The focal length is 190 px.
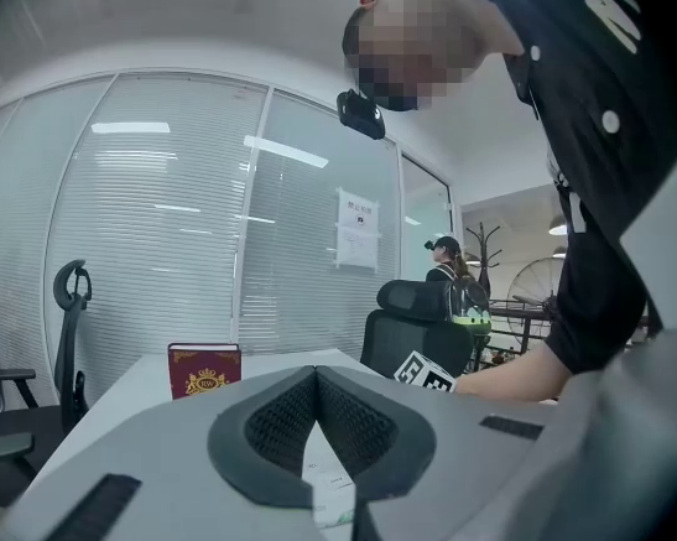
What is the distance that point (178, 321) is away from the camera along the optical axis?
670mm

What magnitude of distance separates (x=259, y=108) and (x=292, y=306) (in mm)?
1165

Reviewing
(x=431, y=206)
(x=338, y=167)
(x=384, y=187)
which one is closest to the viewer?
(x=338, y=167)

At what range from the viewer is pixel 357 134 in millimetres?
1174

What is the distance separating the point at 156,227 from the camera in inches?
24.01

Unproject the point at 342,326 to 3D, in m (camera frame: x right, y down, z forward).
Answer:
(0.026, 0.345, 1.129)

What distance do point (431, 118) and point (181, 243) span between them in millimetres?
2598

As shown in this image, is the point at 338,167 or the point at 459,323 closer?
the point at 459,323

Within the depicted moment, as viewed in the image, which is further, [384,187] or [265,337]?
[384,187]

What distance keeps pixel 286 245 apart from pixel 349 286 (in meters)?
0.458

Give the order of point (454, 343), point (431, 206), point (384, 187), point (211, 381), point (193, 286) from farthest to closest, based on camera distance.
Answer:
1. point (431, 206)
2. point (384, 187)
3. point (193, 286)
4. point (454, 343)
5. point (211, 381)

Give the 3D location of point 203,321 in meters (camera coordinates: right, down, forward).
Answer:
(-0.631, 0.242, 0.731)

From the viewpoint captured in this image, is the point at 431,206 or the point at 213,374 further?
the point at 431,206

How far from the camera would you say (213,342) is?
751 millimetres

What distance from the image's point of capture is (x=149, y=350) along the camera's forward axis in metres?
0.569

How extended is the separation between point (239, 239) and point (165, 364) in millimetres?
630

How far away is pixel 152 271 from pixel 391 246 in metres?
1.424

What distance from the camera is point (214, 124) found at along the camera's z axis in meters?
0.710

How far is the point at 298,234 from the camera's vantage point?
0.972 meters

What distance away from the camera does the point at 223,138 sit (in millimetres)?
742

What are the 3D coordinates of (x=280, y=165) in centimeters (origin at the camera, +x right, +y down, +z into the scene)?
(-30.4, -57.5, 90.6)

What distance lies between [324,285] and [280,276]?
10.39 inches

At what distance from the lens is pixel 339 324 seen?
1.120m
